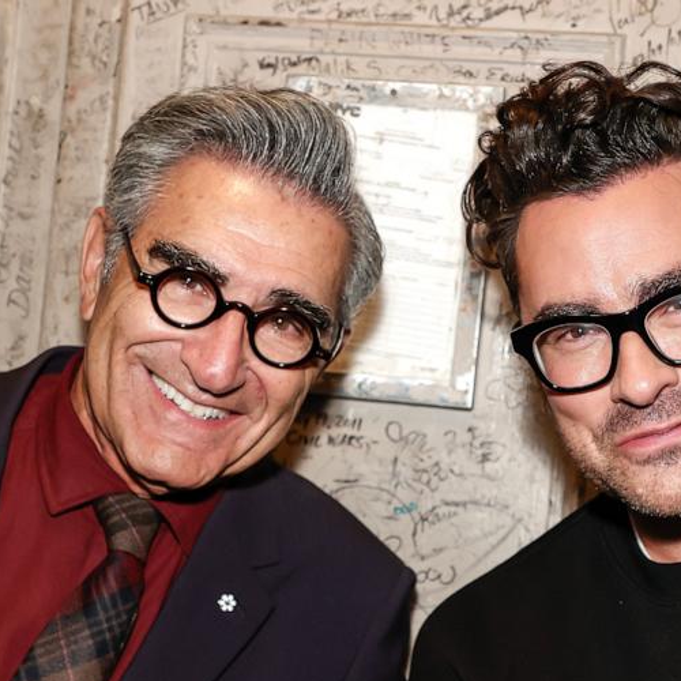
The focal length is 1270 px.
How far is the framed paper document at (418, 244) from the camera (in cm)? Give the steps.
Edge pixels: (395, 80), (366, 399)
Real size: about 24.8 cm
Apparent size = sqrt((395 - 366)^2 + (399 - 80)^2) = 320 px
Depth = focal length * real size / apparent size = 1270 * 24.8 / 320 = 98.4 cm
